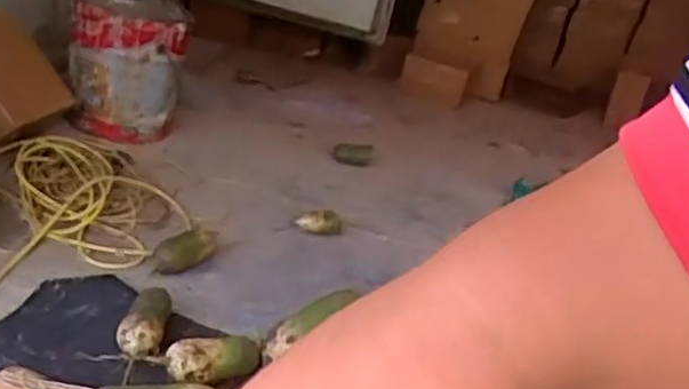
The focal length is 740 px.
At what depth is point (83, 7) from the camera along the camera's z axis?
1.54 metres

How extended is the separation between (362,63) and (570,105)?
2.163 ft

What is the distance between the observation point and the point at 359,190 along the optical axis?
5.340 ft

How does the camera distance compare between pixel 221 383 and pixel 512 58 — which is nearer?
pixel 221 383

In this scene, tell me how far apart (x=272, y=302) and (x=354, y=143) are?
22.94 inches

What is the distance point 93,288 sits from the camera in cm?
115.7

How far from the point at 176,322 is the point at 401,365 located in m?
0.96

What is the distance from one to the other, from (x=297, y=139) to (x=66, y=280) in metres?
0.72

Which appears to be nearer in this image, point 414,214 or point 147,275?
point 147,275

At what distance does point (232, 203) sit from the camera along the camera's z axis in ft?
5.38

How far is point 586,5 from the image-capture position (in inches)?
76.75

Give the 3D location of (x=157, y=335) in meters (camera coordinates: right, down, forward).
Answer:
(-0.269, 0.202, 1.049)

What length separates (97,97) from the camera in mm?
1553

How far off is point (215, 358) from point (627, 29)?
172.6cm

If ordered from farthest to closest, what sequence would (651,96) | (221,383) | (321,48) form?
(651,96)
(321,48)
(221,383)

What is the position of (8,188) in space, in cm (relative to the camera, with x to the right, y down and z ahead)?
(-63.8, -1.2, 138.9)

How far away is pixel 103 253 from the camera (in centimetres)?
124.7

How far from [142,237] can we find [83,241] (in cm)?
10.0

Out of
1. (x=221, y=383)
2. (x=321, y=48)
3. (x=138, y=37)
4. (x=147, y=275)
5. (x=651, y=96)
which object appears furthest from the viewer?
(x=651, y=96)

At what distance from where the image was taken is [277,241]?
1415mm

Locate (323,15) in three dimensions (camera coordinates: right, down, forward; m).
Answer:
(-0.052, -0.445, 1.867)

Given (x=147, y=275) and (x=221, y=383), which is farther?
(x=147, y=275)

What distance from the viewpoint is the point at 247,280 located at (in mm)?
1277
